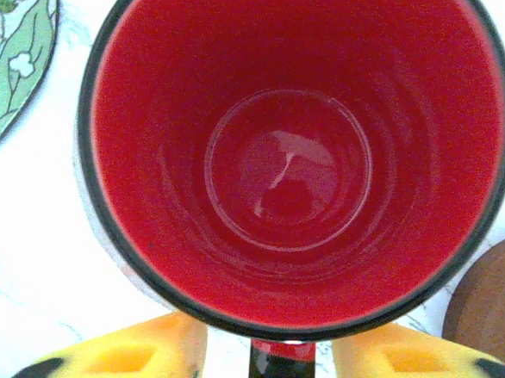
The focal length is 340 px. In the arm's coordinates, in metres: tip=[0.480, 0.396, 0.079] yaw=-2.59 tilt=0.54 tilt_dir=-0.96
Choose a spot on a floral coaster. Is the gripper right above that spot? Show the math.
Floral coaster: at (23, 9)
Going straight down, the gripper lands at: (270, 325)
Offset right in the image ≈ -0.121 m
Offset up in the image ≈ 0.133 m
Image right, in the arm's axes = (cos(yaw), sin(yaw)) = (cos(-2.59), sin(-2.59)) = (-0.852, -0.524)
Image up, in the arm's axes = (-sin(yaw), cos(yaw)) = (0.524, -0.852)
Move = offset right * image right + offset up * image up = -0.121 * (-0.852, -0.524) + 0.133 * (0.524, -0.852) = (0.173, -0.050) m
Target = tip + move = (0.480, 0.396) + (0.173, -0.050) = (0.653, 0.346) m
Length of the move = sqrt(0.173^2 + (-0.050)^2) = 0.180 m
Lined up (within 0.02 m)? 0.180 >= 0.02, so no
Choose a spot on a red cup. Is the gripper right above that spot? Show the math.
Red cup: at (297, 149)
Going straight down, the gripper lands at: (270, 325)
Offset right in the image ≈ 0.010 m
Offset up in the image ≈ 0.062 m
Image right, in the arm's axes = (cos(yaw), sin(yaw)) = (cos(-2.59), sin(-2.59)) = (-0.852, -0.524)
Image up, in the arm's axes = (-sin(yaw), cos(yaw)) = (0.524, -0.852)
Move = offset right * image right + offset up * image up = 0.010 * (-0.852, -0.524) + 0.062 * (0.524, -0.852) = (0.024, -0.058) m
Target = tip + move = (0.480, 0.396) + (0.024, -0.058) = (0.504, 0.338) m
Length of the move = sqrt(0.024^2 + (-0.058)^2) = 0.063 m
Lined up (within 0.02 m)? 0.063 >= 0.02, so no
